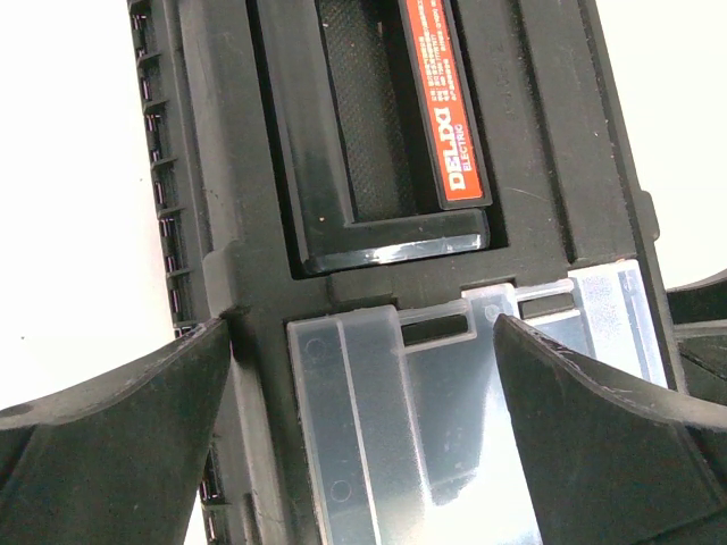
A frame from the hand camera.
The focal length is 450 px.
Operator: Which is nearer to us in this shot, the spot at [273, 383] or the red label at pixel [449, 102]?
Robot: Going with the spot at [273, 383].
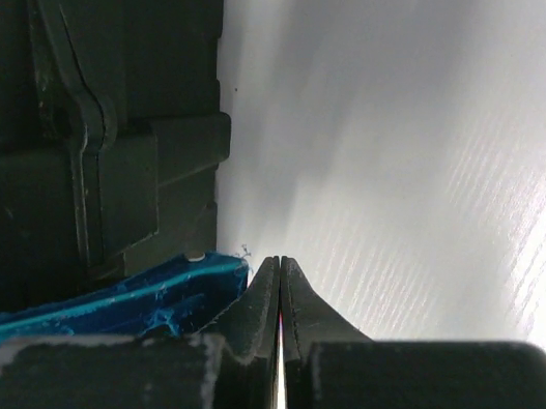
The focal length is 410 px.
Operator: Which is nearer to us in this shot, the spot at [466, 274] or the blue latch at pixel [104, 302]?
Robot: Going with the blue latch at pixel [104, 302].
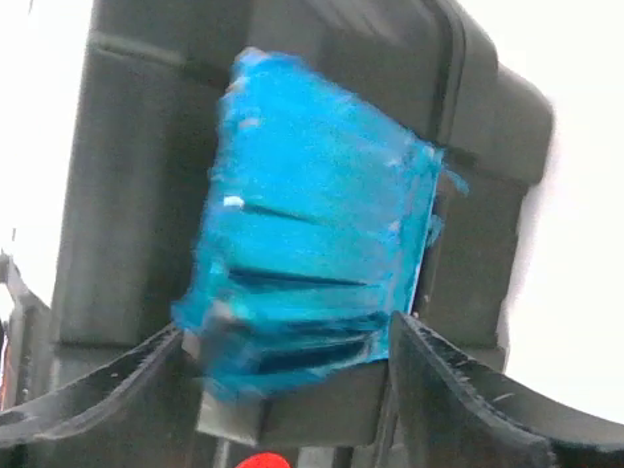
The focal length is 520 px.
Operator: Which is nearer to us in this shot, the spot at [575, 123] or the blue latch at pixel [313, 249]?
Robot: Going with the blue latch at pixel [313, 249].
